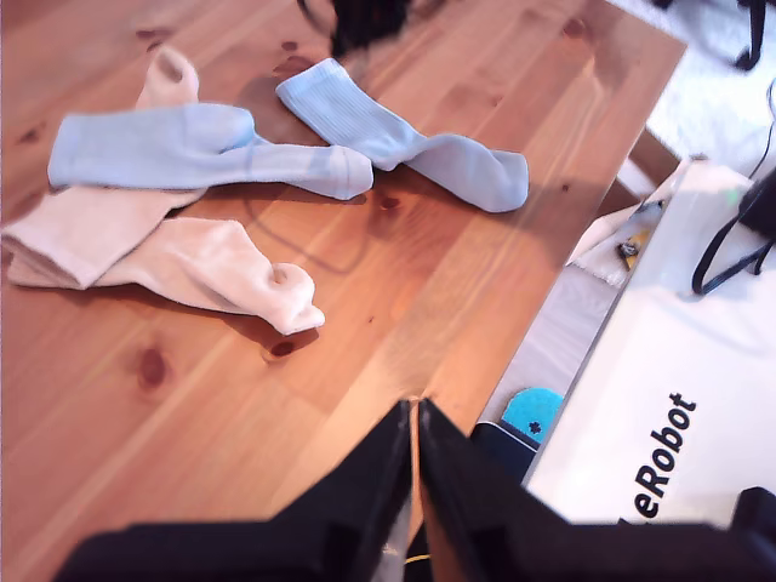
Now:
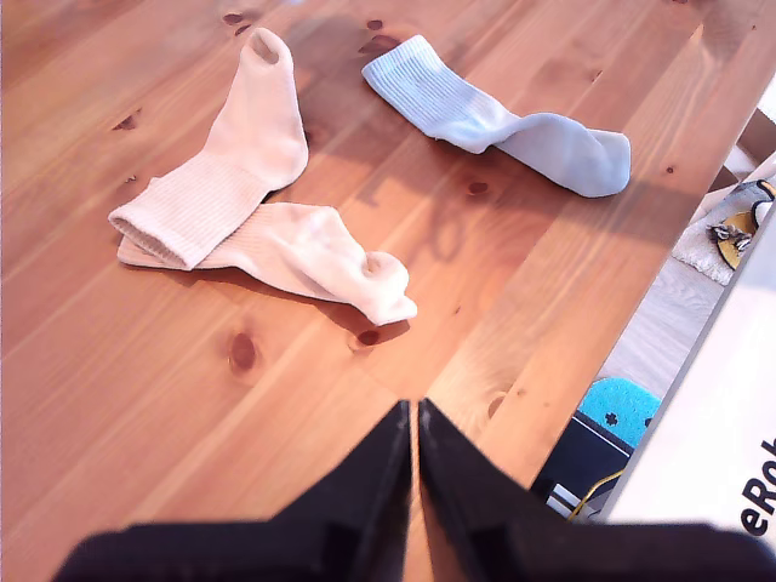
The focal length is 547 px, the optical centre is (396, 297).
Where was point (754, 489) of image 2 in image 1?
[646, 475]
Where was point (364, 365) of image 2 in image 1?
[279, 376]
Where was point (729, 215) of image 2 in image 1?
[634, 232]
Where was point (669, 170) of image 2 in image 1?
[565, 187]
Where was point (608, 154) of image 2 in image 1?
[507, 173]
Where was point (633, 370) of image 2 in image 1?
[552, 379]
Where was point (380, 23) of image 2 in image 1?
[294, 45]
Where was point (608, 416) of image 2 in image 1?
[531, 425]
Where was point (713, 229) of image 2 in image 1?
[621, 246]
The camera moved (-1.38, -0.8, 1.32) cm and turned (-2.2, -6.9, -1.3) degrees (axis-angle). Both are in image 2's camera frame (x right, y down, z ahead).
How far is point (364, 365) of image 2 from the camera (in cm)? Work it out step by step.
Same point in image 1: (279, 376)
Lens distortion: small
Without the rotation = (279, 376) rotated by (2.2, 6.9, 1.3) degrees = (345, 352)
Shift in x = 345 - 364 = -19 px
Pixels from centre = 345 - 396 = -51 px
Depth = (focal length * move right - pixels from centre * move ahead) / shift = (547 * (-1.38) - (-51) * 1.32) / (-19) = (-754.86 - (-67.32)) / (-19) = -687.54 / (-19) = 36.2 cm
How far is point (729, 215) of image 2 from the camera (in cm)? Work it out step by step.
Same point in image 1: (634, 232)
Lens distortion: small
Without the rotation = (634, 232) rotated by (2.2, 6.9, 1.3) degrees = (720, 212)
Shift in x = 720 - 729 = -9 px, too small to triangulate
Estimated depth ≈ 132.5 cm
